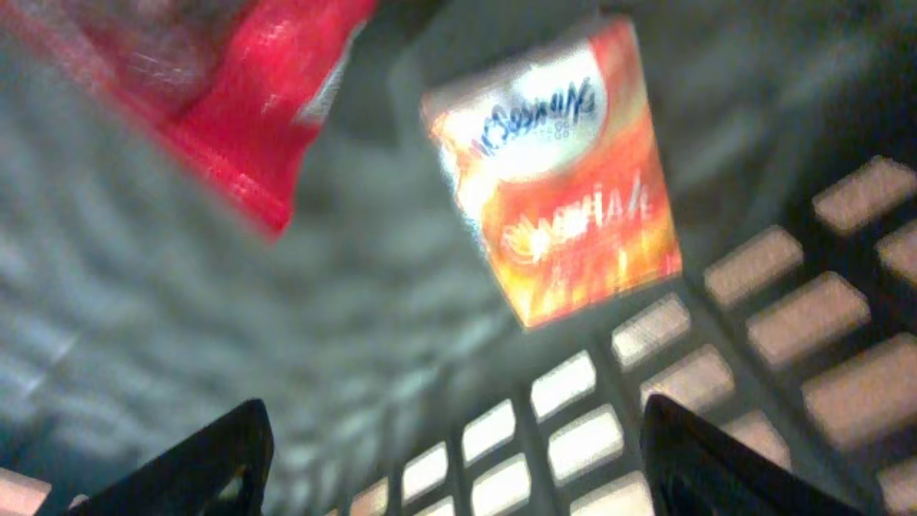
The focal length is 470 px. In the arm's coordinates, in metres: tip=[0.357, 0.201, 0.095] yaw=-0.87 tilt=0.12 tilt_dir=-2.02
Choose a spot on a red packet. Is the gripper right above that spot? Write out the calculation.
Red packet: at (539, 126)
Spot straight below the gripper: (447, 243)
Error right in the picture ≈ 0.021 m
Error up in the picture ≈ 0.048 m
Picture right, in the arm's axes = (cos(yaw), sin(yaw)) = (cos(-0.87), sin(-0.87)) = (0.645, -0.764)
Picture up, in the arm's axes = (-sin(yaw), cos(yaw)) = (0.764, 0.645)
Move = error right × picture right + error up × picture up = 0.021 × (0.645, -0.764) + 0.048 × (0.764, 0.645) = (0.050, 0.015) m
New position = tip + move = (0.357, 0.201) + (0.050, 0.015) = (0.407, 0.216) m
Distance to move = √(0.050² + 0.015²) = 0.052 m
Lined up (within 0.02 m)? 0.052 ≥ 0.02, so no
